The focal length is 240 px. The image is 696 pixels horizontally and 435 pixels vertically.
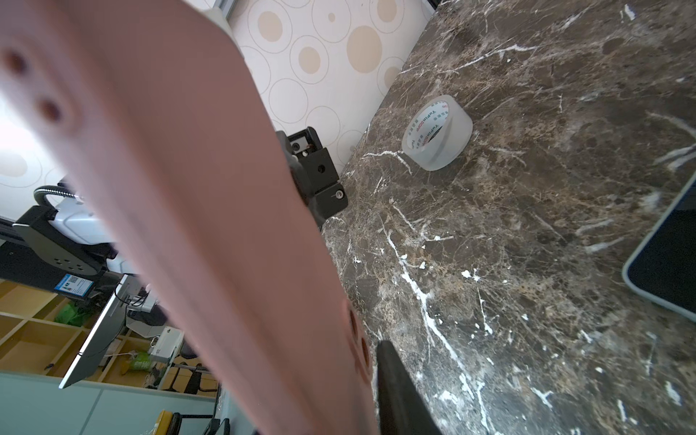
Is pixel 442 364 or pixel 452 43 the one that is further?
pixel 452 43

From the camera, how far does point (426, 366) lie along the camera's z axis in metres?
0.268

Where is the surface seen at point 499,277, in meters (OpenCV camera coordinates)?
(0.153, 0.057, 0.243)

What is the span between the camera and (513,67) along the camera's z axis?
1.113ft

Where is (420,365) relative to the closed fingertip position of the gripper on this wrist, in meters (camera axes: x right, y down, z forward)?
(0.082, 0.106, 0.179)

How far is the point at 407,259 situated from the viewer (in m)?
0.354

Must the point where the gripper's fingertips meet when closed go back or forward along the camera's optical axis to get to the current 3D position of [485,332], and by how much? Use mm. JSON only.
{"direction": "forward", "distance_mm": 139}

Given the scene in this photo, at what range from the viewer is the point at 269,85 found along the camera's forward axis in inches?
25.09

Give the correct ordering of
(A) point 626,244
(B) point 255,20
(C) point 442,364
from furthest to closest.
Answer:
(B) point 255,20
(C) point 442,364
(A) point 626,244

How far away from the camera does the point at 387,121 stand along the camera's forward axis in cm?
59.7

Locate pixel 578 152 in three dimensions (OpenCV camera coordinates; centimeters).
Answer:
(22.1, -5.7, 23.2)

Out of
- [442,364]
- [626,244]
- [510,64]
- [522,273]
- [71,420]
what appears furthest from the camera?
[71,420]

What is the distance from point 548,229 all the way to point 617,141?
0.087 meters

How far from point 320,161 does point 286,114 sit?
1.809 ft

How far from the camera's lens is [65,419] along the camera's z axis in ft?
6.199

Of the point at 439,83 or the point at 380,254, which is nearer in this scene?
the point at 380,254

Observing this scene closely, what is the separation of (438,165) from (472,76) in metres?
0.162

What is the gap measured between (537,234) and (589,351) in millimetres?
94

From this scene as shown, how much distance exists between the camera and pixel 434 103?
38.3 centimetres

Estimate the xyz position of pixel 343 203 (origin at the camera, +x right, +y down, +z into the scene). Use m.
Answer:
(-0.002, -0.009, 0.193)

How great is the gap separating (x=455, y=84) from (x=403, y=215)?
0.240 metres

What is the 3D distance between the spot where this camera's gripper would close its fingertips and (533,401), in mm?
189

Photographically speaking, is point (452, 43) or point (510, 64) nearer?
point (510, 64)

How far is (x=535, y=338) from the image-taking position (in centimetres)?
20.1

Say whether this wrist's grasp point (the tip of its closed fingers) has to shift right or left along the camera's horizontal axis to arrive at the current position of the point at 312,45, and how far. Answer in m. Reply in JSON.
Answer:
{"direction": "left", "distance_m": 0.090}

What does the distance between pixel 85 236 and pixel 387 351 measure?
0.378 m

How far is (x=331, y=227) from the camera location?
2.005 feet
